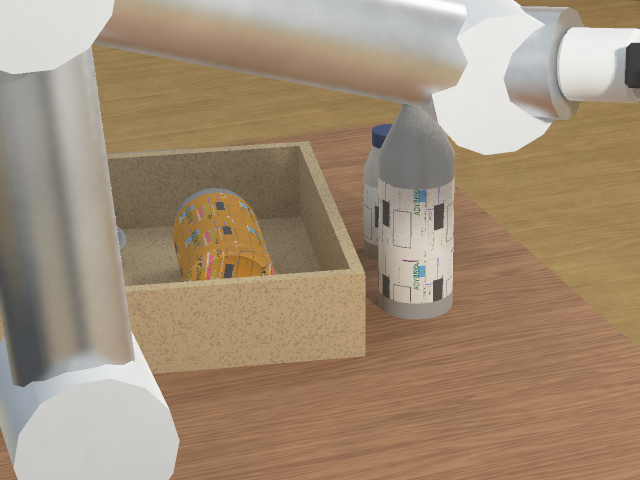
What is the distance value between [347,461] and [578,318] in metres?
0.309

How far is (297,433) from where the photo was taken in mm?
1543

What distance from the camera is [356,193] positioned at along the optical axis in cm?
197.6

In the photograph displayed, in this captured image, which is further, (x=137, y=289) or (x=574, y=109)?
(x=137, y=289)

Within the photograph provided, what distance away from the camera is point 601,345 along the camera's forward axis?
1.672 meters

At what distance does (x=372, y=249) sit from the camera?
183.0cm

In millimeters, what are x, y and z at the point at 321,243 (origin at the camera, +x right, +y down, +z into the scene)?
(1, 3, 1790)

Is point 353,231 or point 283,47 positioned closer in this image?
point 283,47

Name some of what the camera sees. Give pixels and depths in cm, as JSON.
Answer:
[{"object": "jar", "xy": [219, 238], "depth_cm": 168.4}]

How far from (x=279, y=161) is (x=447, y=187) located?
255 mm

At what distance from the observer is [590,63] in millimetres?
1341

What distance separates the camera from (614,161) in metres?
3.824

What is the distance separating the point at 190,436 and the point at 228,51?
1.386 ft

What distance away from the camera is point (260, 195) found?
1902 mm

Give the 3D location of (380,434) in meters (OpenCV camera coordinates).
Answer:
(0.046, 0.148, 1.540)

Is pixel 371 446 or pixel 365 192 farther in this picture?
pixel 365 192

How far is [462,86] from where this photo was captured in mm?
1351

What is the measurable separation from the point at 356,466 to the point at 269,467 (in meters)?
0.064
